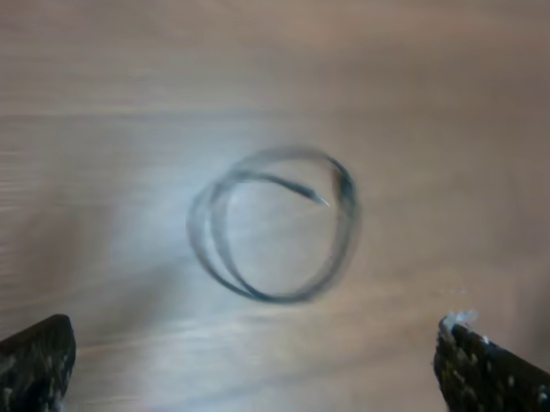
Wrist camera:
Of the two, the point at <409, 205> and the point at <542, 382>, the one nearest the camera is the point at <542, 382>.
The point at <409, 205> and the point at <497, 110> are 213 mm apart.
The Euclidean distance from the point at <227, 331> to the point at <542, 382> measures 332 mm.
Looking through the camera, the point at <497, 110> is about 533 mm away.
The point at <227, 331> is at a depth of 369 mm.
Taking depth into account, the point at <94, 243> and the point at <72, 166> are 74 mm apart.
